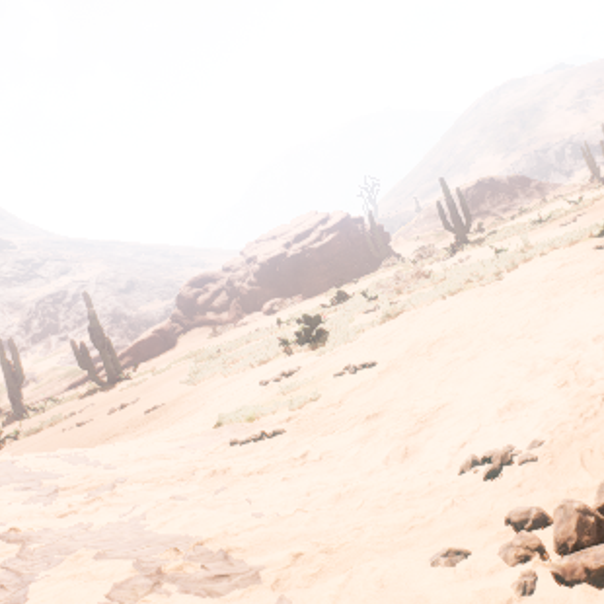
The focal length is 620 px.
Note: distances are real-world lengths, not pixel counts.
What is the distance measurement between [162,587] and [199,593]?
15cm

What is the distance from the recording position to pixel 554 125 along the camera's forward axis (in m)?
73.1

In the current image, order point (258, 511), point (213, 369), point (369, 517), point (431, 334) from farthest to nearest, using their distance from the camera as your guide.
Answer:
point (213, 369), point (431, 334), point (258, 511), point (369, 517)

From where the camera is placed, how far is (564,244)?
39.4 ft

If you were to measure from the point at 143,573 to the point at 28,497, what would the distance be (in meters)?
2.04

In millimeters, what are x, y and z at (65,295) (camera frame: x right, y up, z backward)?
(-24467, 1324, -68984)

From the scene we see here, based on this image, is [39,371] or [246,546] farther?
[39,371]

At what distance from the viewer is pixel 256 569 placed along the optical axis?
94.4 inches

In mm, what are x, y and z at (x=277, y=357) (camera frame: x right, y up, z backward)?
(-424, -1019, -12994)

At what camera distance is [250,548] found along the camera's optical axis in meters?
2.76

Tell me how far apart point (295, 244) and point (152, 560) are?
117 ft

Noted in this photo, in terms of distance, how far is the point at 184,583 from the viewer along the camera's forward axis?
2319 mm

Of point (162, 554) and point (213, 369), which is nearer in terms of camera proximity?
point (162, 554)

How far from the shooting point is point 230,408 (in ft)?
30.2

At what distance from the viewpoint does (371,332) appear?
36.8 ft

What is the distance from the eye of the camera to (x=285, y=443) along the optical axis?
5333 mm

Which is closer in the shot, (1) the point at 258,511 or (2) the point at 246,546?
(2) the point at 246,546

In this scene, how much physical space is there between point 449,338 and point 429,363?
3.48ft

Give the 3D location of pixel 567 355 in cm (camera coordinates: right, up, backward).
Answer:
(215, -41, -495)

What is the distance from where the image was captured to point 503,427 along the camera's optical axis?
389 centimetres

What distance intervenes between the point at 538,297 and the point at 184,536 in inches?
243

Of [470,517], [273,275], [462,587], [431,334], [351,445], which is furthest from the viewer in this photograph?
[273,275]

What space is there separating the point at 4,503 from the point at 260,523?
65.3 inches
